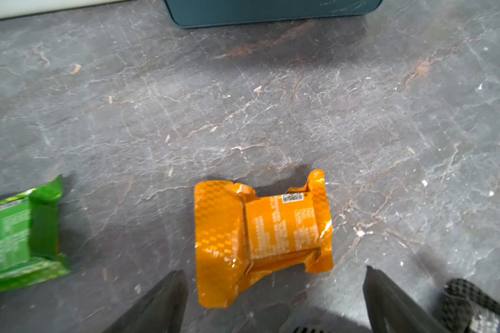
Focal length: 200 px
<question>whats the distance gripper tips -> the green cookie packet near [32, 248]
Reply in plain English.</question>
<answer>Distance from the fingertips to the green cookie packet near [32, 248]: 5.0 inches.</answer>
